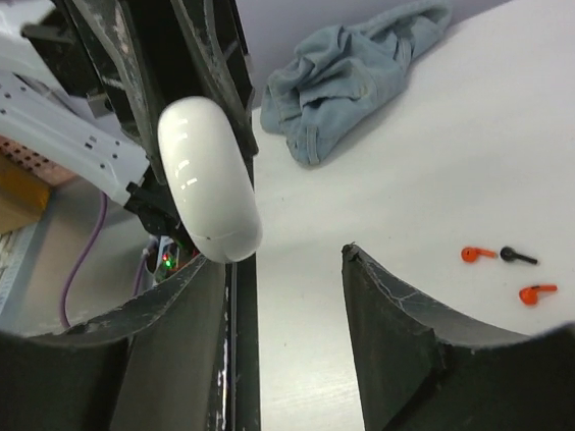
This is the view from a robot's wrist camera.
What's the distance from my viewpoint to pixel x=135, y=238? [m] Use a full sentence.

Measured from the camera, pixel x=135, y=238 is 0.660 m away.

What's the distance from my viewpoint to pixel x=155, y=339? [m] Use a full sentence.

Measured from the camera, pixel x=155, y=339 is 0.070 m away.

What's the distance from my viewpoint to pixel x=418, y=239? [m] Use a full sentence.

Measured from the camera, pixel x=418, y=239 is 0.446 m away.

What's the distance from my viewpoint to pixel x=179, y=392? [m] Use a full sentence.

Measured from the camera, pixel x=179, y=392 is 0.086 m away.

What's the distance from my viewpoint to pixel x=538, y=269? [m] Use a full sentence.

Measured from the camera, pixel x=538, y=269 is 0.376 m away.

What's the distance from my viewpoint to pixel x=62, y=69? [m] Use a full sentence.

Measured from the camera, pixel x=62, y=69 is 0.278 m away.

